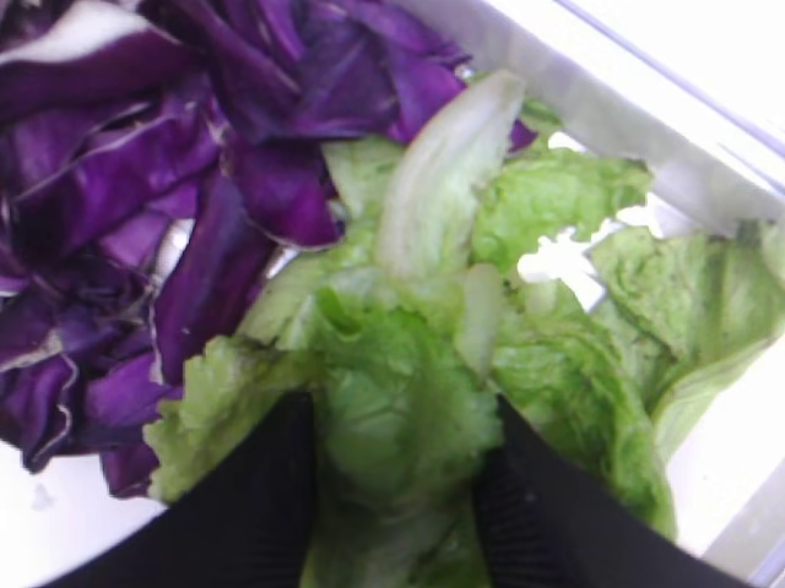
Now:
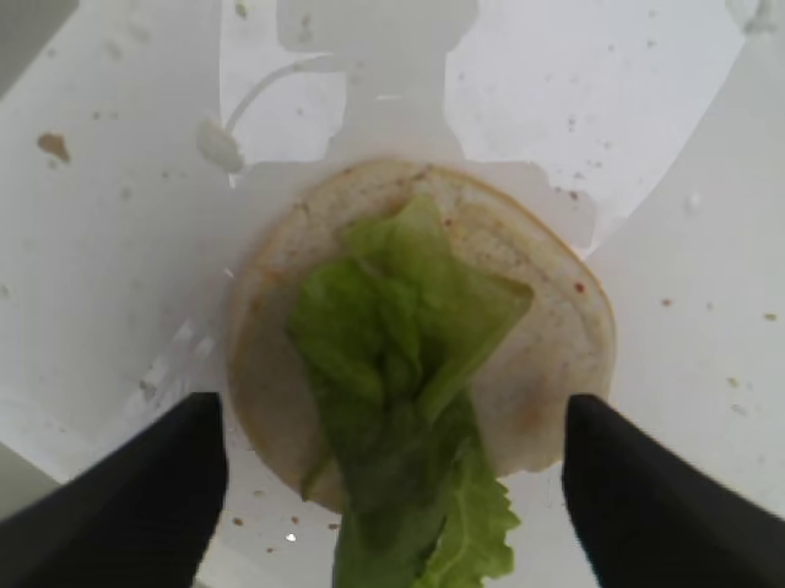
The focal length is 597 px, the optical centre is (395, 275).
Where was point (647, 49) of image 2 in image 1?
out of view
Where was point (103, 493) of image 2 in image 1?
on the gripper
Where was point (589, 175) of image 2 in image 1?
out of view
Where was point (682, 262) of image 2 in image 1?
out of view
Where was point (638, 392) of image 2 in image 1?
out of view
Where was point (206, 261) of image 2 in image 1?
out of view
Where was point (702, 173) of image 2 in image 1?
out of view
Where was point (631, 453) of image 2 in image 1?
on the gripper
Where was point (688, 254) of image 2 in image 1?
out of view
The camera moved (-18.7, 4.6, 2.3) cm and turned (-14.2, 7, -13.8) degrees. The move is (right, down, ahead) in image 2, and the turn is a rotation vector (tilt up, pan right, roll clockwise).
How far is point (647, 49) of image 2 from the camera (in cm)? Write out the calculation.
In image 1: out of view, so can't triangulate
Depth ≈ 12.4 cm
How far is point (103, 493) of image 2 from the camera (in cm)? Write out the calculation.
In image 1: it moves with the camera, so can't triangulate
Depth ≈ 8.1 cm
